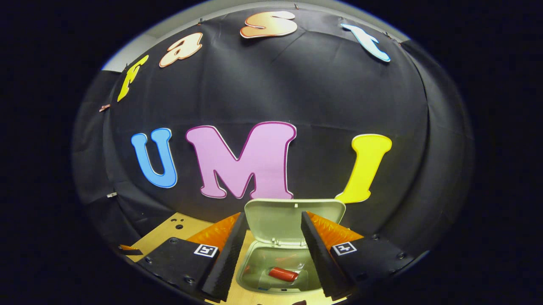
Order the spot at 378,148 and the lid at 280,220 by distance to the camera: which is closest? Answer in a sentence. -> Between the spot at 378,148 and the lid at 280,220, the lens is nearest to the lid at 280,220.
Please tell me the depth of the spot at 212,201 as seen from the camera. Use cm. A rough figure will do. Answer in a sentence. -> The distance between the lens and the spot at 212,201 is 49 centimetres.
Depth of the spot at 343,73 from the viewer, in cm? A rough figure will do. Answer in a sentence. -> The spot at 343,73 appears at a camera distance of 26 centimetres.
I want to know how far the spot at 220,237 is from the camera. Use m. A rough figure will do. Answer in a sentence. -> Looking through the camera, the spot at 220,237 is about 0.09 metres away.
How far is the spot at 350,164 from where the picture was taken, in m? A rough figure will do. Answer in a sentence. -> The range from the camera to the spot at 350,164 is 0.36 metres.
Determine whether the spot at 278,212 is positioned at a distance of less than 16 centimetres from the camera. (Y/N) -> N
